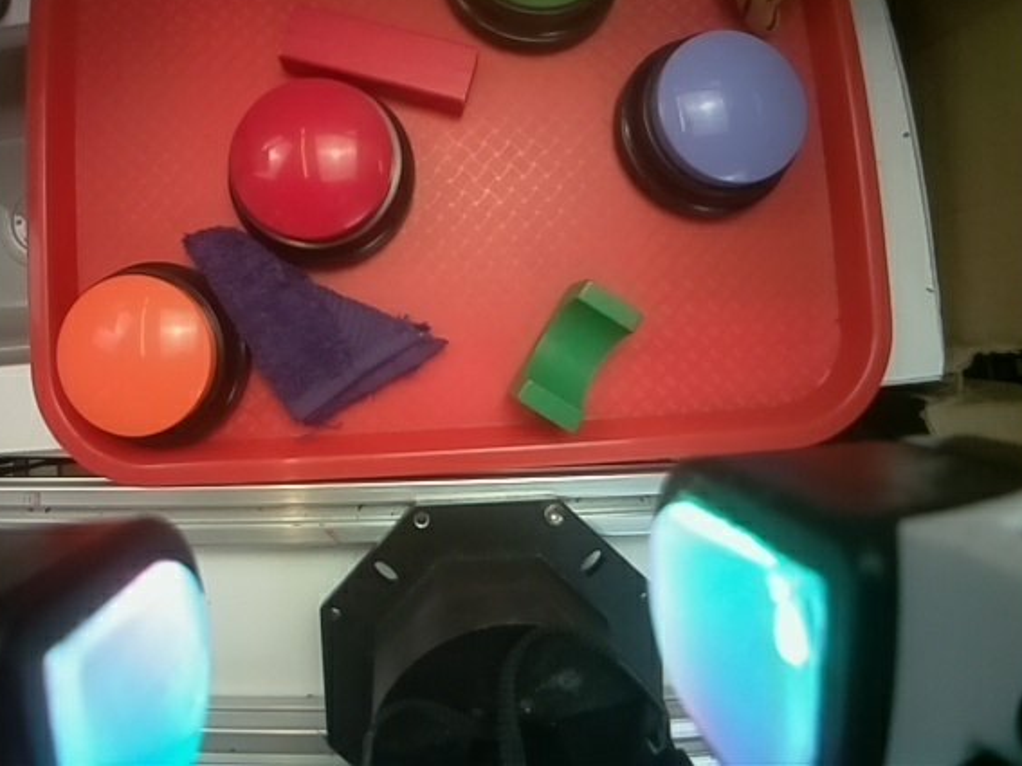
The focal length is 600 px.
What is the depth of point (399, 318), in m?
0.276
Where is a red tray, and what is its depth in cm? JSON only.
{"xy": [824, 262], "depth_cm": 29.0}
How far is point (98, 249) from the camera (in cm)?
27.9
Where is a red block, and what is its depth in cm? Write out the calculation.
Location: (377, 54)
Edges: (283, 31), (471, 82)
Apparent size = √((471 - 283)² + (82 - 31)²) = 195 px
Actual size ≈ 9.1 cm
Depth = focal length × actual size / apparent size = 600 × 9.1 / 195 = 28.0 cm
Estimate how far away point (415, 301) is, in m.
0.282
